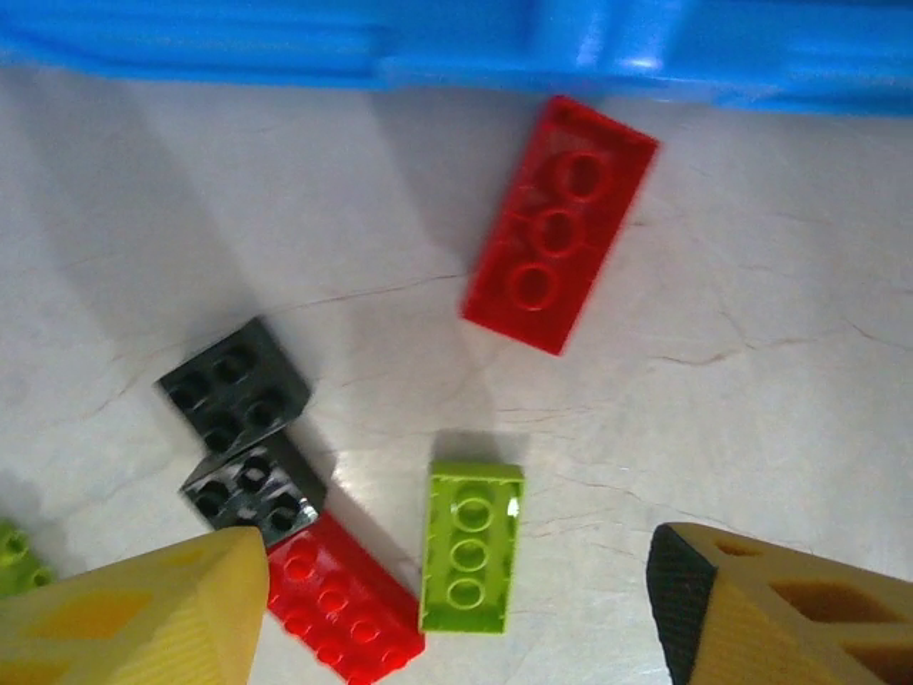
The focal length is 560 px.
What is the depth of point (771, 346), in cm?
18.8
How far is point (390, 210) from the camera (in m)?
0.171
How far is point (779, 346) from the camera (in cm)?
18.8
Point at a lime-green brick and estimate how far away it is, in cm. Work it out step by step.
Position in the image: (471, 545)
Edges: (423, 543), (516, 551)
Size in the image = √((516 − 423)² + (551 − 543)²) = 93 px
Physical size ≈ 3.2 cm
Depth = focal length × physical size ÷ size in the image = 560 × 3.2 ÷ 93 = 19.3 cm
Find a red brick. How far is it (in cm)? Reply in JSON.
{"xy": [344, 607], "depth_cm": 18.6}
